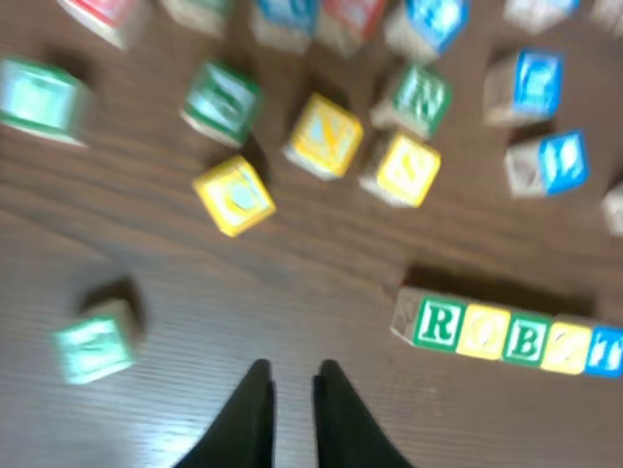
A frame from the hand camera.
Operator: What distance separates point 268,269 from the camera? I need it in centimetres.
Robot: 25.4 cm, roughly.
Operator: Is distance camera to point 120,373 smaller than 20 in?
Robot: Yes
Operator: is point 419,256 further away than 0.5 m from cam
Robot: No
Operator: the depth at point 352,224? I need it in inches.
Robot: Maybe 10.4 in.
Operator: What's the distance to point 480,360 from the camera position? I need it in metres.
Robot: About 0.293 m from the camera.
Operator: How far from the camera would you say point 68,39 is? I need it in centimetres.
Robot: Around 22.0 cm.
